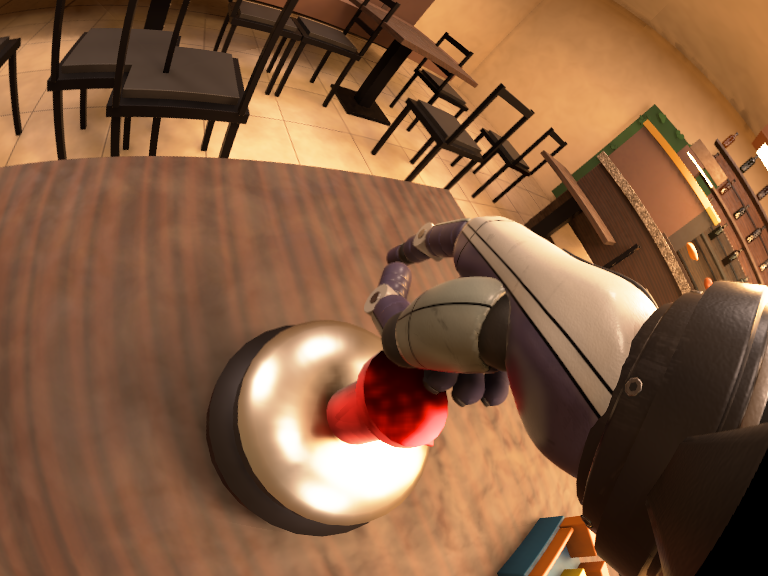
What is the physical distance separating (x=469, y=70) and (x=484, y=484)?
6.93m

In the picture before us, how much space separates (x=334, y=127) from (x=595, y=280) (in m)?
2.21

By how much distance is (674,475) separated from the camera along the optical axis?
20 millimetres

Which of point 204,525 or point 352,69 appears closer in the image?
point 204,525

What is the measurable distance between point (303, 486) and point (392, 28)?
215.0 cm

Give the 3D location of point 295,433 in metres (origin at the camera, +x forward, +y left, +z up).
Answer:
(0.138, 0.042, -0.069)

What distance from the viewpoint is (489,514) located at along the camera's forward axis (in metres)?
0.25

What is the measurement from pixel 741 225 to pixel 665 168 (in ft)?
7.07

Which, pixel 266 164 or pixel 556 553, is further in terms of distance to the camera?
pixel 266 164

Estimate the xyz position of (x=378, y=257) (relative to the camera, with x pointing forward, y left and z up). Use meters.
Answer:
(0.348, 0.006, 0.033)

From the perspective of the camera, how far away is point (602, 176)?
2.06 meters

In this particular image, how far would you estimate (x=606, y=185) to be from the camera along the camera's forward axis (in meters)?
2.05

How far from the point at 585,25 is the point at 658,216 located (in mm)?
4137

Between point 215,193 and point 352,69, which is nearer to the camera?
point 215,193

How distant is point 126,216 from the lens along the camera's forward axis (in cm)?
20.0

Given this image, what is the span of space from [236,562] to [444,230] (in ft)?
0.76

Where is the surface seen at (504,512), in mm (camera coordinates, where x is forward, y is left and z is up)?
(262, -126, -236)

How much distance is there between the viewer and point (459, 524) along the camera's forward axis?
23.0 cm

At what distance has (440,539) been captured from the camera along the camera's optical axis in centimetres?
21.3

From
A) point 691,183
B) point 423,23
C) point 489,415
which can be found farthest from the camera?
point 423,23

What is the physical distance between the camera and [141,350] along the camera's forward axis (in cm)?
16.9

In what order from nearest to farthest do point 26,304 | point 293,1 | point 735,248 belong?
point 26,304 → point 293,1 → point 735,248

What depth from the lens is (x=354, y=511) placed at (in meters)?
0.13
